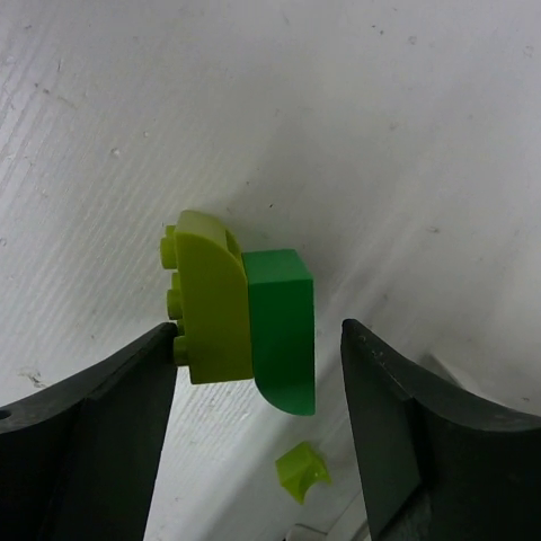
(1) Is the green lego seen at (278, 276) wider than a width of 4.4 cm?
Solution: no
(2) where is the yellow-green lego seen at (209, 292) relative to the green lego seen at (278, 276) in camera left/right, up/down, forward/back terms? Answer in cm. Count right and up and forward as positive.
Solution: [-1.9, -0.4, -0.6]
